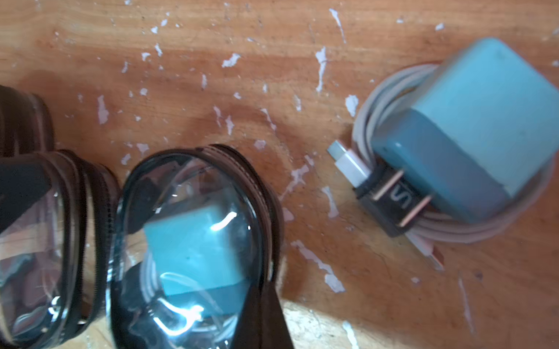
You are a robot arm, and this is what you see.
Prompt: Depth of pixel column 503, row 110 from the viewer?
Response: 8.2 centimetres

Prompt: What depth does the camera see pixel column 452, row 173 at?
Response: 8.6 centimetres

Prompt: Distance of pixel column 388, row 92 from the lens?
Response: 11.2 centimetres

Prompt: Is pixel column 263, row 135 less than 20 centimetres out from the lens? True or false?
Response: true

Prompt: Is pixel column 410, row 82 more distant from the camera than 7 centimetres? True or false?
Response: true

